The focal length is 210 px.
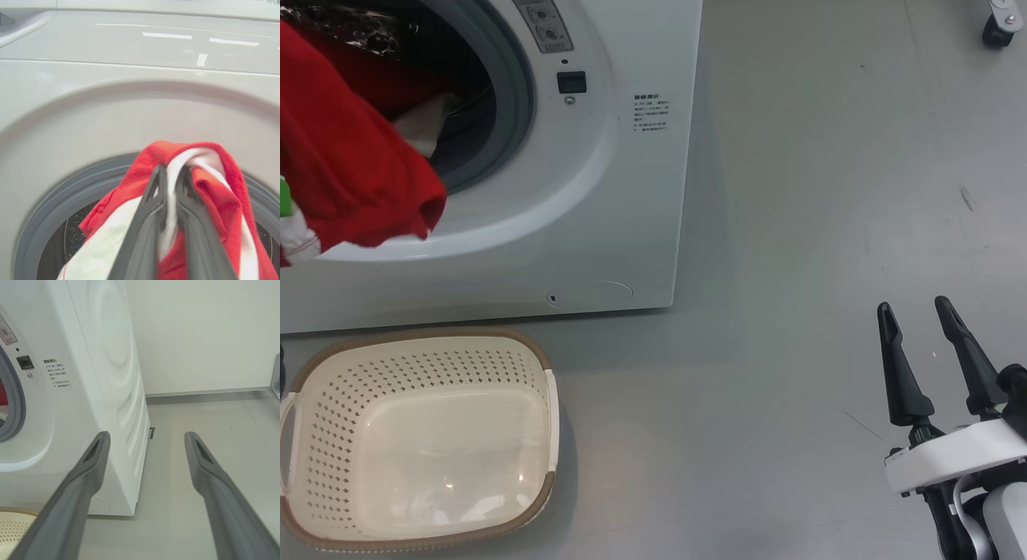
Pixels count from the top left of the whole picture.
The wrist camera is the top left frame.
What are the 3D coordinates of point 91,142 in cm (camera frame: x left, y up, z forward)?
(3.7, -0.2, 16.6)

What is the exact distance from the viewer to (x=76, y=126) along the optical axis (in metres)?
0.164

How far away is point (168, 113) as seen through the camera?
0.150 meters

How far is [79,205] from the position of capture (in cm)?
18.4

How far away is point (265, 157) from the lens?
14.4 centimetres

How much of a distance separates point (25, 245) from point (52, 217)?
0.139 feet

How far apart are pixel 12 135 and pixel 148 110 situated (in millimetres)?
106

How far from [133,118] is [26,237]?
150 millimetres

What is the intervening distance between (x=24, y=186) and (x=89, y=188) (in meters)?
0.056

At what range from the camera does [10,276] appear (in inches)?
8.27

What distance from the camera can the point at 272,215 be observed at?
0.154 meters

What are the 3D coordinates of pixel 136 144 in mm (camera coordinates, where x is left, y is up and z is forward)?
(2, -3, 160)

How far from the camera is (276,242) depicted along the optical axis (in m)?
0.156

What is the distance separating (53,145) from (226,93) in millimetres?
136

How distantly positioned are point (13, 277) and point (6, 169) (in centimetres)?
11.1

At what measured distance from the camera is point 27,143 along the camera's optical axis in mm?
172

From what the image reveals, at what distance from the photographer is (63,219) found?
0.191 meters

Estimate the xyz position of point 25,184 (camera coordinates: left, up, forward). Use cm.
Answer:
(9.4, -3.7, 18.5)
